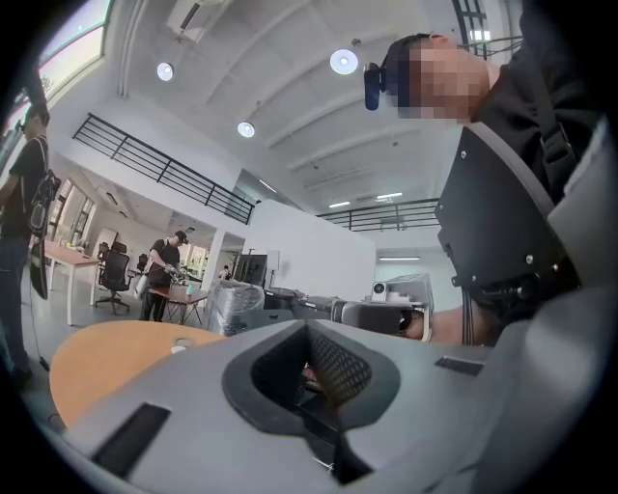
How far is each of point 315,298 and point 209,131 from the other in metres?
7.06

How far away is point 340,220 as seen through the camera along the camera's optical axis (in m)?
6.03

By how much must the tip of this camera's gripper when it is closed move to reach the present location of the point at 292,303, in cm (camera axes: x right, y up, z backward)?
(-28.5, -101.3, -234.2)

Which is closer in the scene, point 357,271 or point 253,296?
point 253,296

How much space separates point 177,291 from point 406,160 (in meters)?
8.42

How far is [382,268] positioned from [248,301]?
16.824ft

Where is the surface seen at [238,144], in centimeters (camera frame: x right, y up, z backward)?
(-304.4, 433.6, -528.6)

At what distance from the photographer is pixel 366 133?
4.66 m

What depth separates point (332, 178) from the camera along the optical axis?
738.4 centimetres

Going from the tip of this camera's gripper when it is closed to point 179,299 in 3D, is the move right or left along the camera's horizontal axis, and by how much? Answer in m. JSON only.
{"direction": "left", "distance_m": 1.810}

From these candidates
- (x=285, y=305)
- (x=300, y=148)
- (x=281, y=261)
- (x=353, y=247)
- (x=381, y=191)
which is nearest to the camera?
(x=285, y=305)

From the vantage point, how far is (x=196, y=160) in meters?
4.14

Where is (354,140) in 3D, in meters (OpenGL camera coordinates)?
(1.888, 4.142, -4.988)

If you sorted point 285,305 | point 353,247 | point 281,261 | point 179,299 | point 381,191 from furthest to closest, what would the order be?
point 381,191, point 281,261, point 353,247, point 285,305, point 179,299

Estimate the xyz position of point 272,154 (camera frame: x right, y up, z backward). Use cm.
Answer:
(-175.3, 444.3, -654.7)

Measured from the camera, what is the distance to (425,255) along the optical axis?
14.769 feet

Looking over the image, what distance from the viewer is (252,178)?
694.8 cm

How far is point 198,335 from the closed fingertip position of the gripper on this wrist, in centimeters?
140.3

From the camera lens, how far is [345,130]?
476.4cm

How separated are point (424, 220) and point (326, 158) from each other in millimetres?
4920

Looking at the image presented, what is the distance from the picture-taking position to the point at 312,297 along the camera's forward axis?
2196 mm

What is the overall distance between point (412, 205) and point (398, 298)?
5713mm

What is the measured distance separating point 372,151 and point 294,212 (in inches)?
172.11

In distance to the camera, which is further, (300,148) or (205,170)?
(300,148)

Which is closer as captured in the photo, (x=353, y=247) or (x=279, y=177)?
(x=353, y=247)

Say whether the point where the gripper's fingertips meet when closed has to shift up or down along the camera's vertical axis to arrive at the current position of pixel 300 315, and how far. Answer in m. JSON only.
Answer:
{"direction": "down", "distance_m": 1.012}

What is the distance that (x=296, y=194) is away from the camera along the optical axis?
8.18 meters
